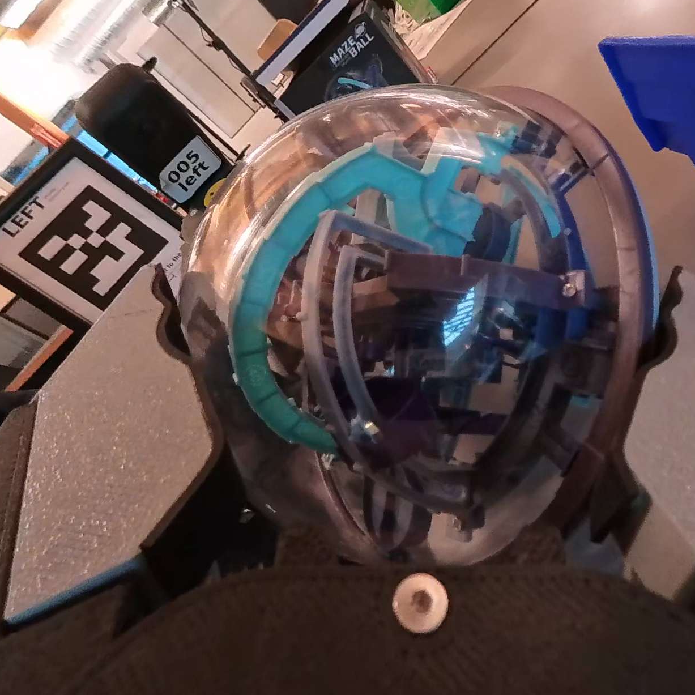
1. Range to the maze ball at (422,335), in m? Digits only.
0.11
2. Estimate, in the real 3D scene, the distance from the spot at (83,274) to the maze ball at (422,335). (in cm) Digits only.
83
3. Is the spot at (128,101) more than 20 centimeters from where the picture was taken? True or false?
true
